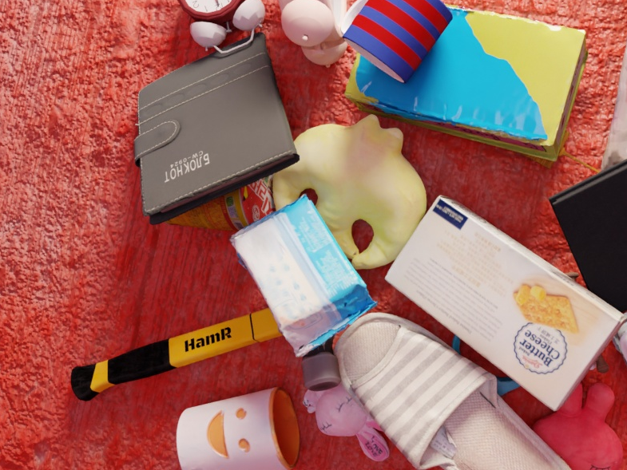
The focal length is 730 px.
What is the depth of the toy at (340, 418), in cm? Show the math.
Edges: (308, 389), (376, 461)
Physical size ≈ 10.2 cm
Size in the image = √((376 − 308)² + (461 − 389)²) = 99 px
Distance from the camera = focal length × physical size / size in the image = 730 × 10.2 / 99 = 75.2 cm
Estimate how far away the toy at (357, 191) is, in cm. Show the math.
Edges: (296, 137), (416, 227)
Physical size ≈ 15.8 cm
Size in the image = √((416 − 296)² + (227 − 137)²) = 150 px
Distance from the camera = focal length × physical size / size in the image = 730 × 15.8 / 150 = 76.9 cm
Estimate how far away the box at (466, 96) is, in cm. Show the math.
Edges: (356, 56), (569, 119)
Physical size ≈ 22.5 cm
Size in the image = √((569 − 356)² + (119 − 56)²) = 222 px
Distance from the camera = focal length × physical size / size in the image = 730 × 22.5 / 222 = 74.0 cm
